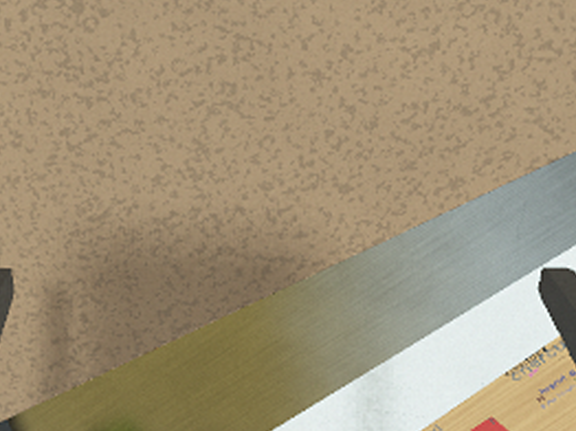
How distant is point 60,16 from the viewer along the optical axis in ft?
0.480

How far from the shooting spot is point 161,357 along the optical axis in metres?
0.285

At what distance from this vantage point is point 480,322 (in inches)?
11.34

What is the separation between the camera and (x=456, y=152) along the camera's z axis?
169mm

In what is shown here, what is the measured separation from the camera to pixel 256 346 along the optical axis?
285 millimetres

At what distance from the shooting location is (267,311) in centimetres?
27.7

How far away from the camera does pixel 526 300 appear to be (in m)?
0.284

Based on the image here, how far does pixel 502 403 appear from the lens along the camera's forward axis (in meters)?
1.197

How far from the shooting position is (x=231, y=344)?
0.284 metres
